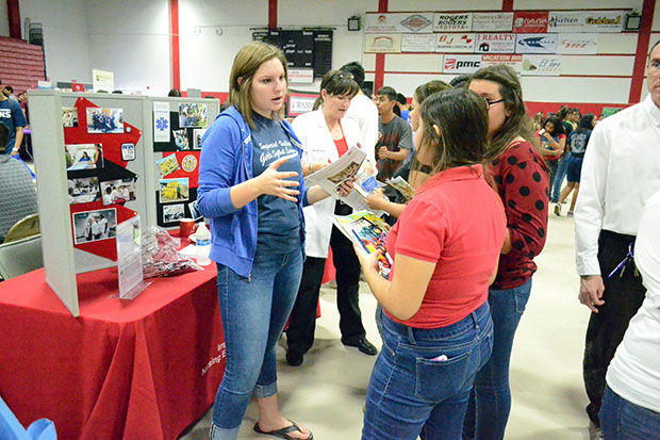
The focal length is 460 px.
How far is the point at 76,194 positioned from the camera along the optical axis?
1.53m

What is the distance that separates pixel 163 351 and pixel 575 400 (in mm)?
2106

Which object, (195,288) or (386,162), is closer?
(195,288)

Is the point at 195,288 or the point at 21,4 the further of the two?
the point at 21,4

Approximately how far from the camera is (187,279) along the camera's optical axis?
187cm

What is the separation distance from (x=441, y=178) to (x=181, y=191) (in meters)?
1.47

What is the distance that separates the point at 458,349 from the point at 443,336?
54 mm

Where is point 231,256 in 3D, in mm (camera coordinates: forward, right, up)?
(1474, -313, -115)

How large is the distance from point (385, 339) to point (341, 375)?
151 cm

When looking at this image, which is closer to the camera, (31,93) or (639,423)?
(639,423)

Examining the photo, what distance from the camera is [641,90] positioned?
977 centimetres

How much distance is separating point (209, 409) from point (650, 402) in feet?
5.80

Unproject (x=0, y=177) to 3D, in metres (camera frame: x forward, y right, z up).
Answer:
(2.73, -1.94, 0.25)

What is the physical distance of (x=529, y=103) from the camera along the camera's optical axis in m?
10.4

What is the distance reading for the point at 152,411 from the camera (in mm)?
1531

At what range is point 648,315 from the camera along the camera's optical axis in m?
0.94

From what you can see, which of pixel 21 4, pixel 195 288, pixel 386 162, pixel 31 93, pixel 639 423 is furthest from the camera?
pixel 21 4

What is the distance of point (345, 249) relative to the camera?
2682 mm

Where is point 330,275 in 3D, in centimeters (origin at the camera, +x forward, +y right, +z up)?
(372, 0, -44)

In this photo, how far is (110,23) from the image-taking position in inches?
524

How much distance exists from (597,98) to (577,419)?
977 centimetres

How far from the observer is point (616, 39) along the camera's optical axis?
9.72 m

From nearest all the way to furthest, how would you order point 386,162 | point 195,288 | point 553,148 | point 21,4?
point 195,288
point 386,162
point 553,148
point 21,4
